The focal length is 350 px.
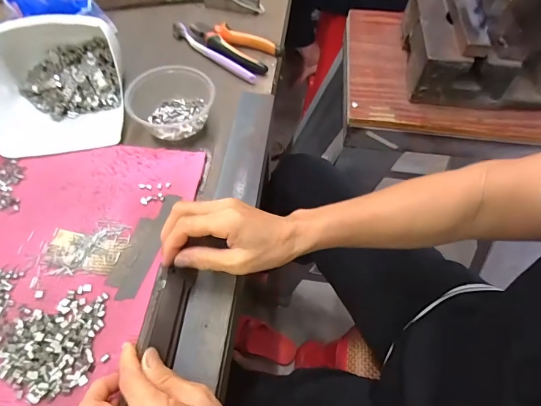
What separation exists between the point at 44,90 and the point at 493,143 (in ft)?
2.127

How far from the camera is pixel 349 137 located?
575mm

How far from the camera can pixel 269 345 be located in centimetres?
97.4

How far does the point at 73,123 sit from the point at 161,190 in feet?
0.574

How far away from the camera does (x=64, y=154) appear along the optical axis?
431 mm

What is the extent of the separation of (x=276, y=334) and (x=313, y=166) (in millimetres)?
591

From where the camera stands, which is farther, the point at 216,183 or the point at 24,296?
the point at 216,183

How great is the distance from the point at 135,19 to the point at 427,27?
489 millimetres

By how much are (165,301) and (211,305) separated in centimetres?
5.0

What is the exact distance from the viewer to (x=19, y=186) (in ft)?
1.331

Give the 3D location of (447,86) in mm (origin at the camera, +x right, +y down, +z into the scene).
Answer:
(264, -173, 527)

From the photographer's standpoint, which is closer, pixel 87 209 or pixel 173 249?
pixel 173 249

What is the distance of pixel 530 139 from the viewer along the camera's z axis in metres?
0.532

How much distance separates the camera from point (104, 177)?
0.416 metres

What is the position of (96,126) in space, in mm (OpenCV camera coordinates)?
(-228, -100, 464)

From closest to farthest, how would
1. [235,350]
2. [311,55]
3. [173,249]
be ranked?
1. [173,249]
2. [235,350]
3. [311,55]

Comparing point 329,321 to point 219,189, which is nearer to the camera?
point 219,189

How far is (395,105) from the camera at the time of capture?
554 millimetres

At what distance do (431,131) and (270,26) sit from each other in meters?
0.326

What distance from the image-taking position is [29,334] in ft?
1.027

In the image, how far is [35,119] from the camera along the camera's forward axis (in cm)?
46.4

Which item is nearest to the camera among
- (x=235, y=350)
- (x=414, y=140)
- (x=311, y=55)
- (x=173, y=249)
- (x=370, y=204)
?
(x=173, y=249)

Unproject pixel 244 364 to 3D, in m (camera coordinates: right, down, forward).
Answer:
(-0.068, 0.426, 0.934)
